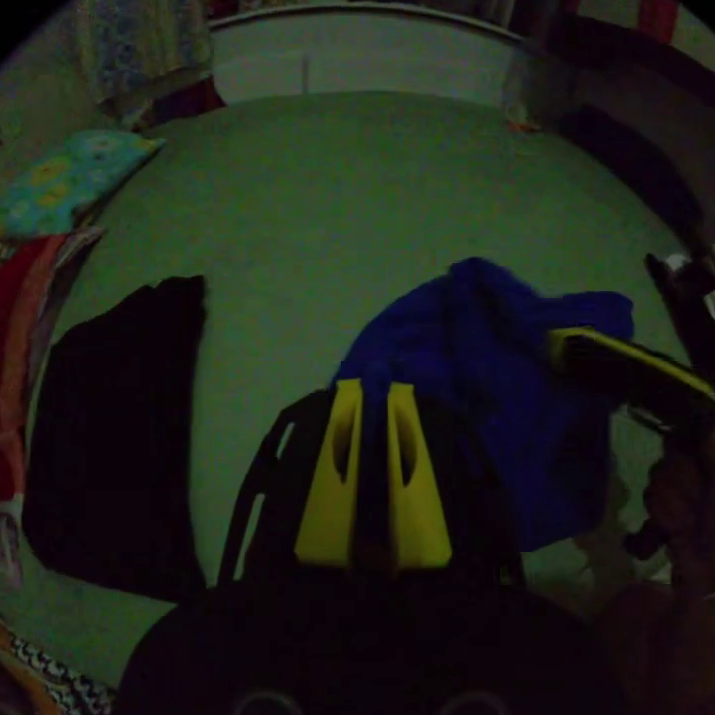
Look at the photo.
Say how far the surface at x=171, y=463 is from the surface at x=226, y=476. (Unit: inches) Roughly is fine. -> About 2 inches
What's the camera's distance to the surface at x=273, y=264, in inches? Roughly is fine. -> About 12 inches
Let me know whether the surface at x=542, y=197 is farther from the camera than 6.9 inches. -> Yep
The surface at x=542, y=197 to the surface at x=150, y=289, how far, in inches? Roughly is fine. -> About 25 inches
